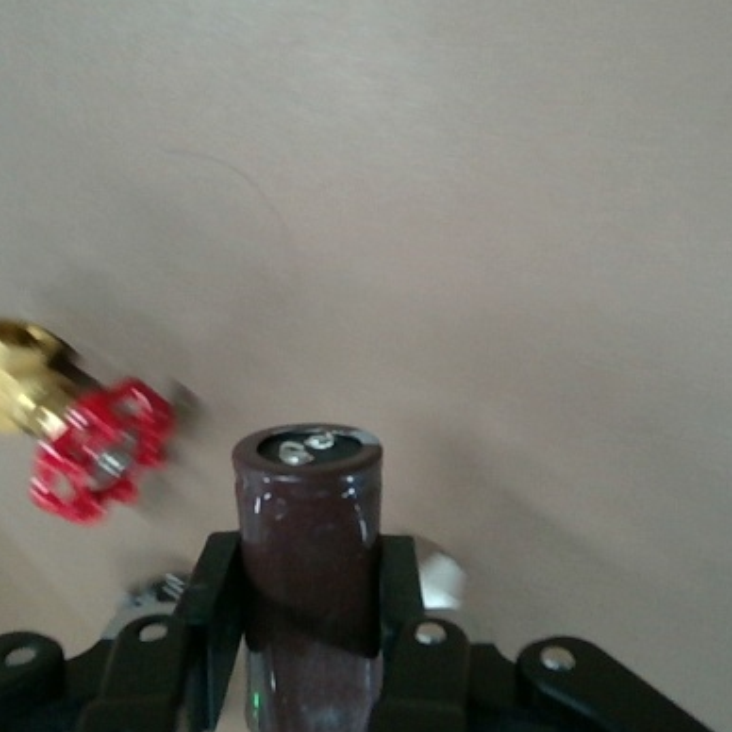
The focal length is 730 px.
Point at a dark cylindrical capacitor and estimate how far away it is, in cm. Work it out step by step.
Position in the image: (308, 478)
Edge pixels: (253, 590), (376, 590)
Size in pixels = 376 − 253 = 123 px
Actual size ≈ 2.4 cm
Distance from the camera = focal length × actual size / size in pixels = 730 × 2.4 / 123 = 14.2 cm
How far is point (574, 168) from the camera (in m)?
0.220
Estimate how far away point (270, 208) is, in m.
0.242
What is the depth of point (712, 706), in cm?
23.8
